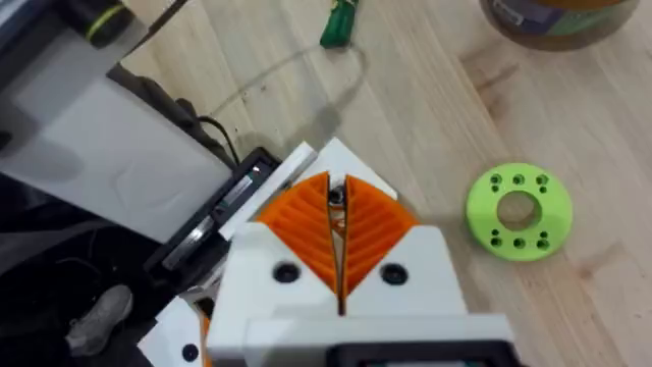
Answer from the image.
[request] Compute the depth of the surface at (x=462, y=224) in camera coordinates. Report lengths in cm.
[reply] about 36.7 cm
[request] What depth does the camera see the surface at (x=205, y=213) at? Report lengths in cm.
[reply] about 21.5 cm
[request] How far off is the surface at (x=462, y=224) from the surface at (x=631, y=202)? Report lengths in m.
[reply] about 0.149 m
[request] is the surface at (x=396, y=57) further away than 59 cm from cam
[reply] no
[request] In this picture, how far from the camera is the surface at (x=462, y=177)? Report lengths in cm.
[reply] about 37.0 cm
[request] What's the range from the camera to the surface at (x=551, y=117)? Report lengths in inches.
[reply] about 14.1 in
